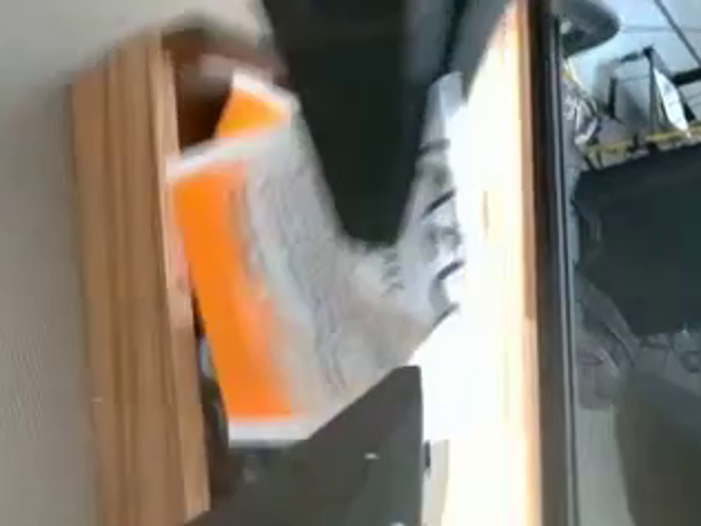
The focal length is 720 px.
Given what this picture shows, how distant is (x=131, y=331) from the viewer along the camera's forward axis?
0.24 metres

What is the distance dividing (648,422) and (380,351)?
0.05 m

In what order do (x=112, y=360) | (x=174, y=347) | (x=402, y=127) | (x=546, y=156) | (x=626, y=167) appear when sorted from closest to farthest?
1. (x=402, y=127)
2. (x=174, y=347)
3. (x=112, y=360)
4. (x=546, y=156)
5. (x=626, y=167)

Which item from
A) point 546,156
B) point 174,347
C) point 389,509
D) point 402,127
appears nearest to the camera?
point 389,509

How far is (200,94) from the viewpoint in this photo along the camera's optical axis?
10.27 inches

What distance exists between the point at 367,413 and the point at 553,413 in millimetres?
418

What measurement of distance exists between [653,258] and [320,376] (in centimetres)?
229.3

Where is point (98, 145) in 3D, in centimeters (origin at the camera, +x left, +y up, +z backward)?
(8.2, 3.9, -25.5)

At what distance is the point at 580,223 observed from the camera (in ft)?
7.73

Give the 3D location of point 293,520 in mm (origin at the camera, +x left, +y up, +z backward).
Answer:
(5, -22, -62)

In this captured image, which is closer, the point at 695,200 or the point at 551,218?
the point at 551,218

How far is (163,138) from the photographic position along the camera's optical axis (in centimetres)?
23.5

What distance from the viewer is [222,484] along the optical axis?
0.23 m

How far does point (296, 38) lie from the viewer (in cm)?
12.3

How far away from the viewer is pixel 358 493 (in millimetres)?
67

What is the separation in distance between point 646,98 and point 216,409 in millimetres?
3266

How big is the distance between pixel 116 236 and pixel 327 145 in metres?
0.14

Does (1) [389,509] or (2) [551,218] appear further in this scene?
(2) [551,218]

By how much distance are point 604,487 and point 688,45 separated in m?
2.55

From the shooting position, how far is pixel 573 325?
496 mm

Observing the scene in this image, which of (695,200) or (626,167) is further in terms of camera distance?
(626,167)

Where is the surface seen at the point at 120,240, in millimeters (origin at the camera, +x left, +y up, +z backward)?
(72, 7, -246)

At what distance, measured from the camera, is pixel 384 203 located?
12.3 centimetres
